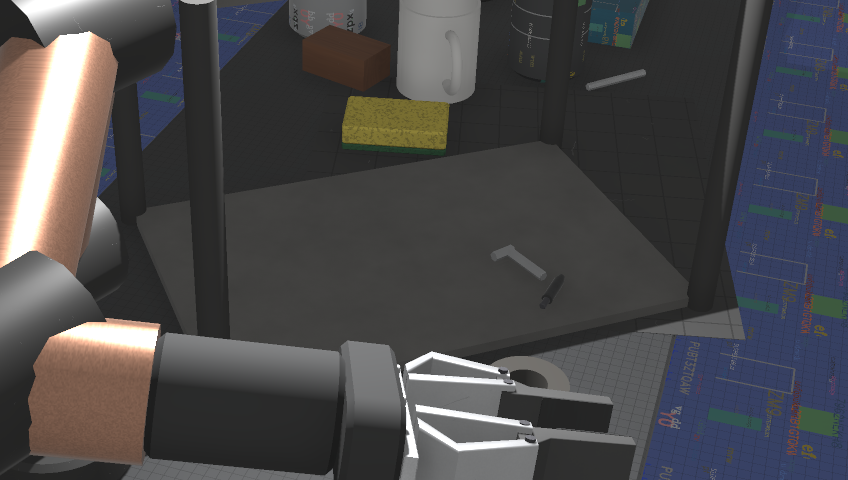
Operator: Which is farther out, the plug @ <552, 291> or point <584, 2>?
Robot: point <584, 2>
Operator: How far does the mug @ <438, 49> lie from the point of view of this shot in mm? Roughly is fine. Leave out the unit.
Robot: 1348
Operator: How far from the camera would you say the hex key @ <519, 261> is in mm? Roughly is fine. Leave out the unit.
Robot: 1131
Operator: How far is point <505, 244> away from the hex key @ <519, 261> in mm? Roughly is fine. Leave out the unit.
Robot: 34
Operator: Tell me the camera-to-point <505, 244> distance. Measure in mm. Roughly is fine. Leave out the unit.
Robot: 1160
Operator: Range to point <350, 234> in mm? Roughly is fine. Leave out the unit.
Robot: 1162
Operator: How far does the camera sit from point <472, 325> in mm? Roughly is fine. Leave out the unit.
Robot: 1064
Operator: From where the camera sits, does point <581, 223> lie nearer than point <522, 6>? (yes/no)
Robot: yes
